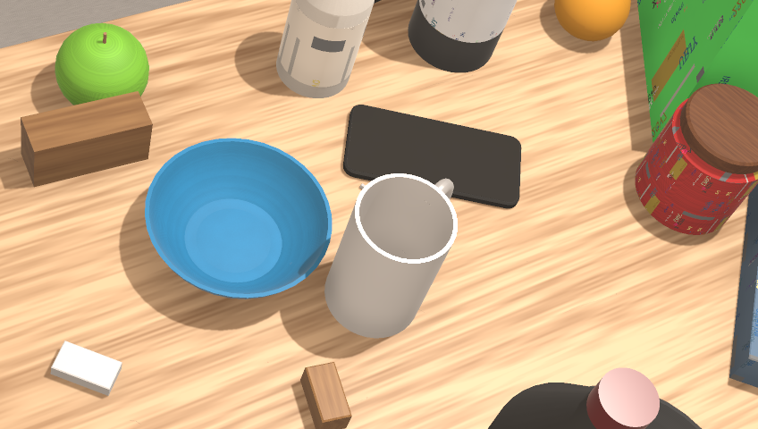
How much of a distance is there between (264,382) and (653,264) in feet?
1.096

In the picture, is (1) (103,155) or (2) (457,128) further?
(2) (457,128)

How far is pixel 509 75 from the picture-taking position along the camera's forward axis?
1.120 meters

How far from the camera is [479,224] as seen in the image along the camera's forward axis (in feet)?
3.377

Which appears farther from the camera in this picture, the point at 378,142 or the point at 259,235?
the point at 378,142

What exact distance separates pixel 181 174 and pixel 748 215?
46.7 cm

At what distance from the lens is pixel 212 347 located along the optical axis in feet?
3.027

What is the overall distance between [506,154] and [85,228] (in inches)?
13.33

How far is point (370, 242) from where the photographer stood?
86.8 cm

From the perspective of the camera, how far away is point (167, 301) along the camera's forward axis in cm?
93.4

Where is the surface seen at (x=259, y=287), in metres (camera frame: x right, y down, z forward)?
(-0.085, 0.052, 0.942)

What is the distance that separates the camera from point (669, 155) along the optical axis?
102.1 centimetres

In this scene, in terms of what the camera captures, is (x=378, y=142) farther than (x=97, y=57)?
Yes

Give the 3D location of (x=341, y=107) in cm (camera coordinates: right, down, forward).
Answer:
(-3.0, -8.6, 106.1)

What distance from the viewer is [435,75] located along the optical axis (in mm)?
1101

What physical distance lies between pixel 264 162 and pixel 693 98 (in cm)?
33.1

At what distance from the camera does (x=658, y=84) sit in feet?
3.675
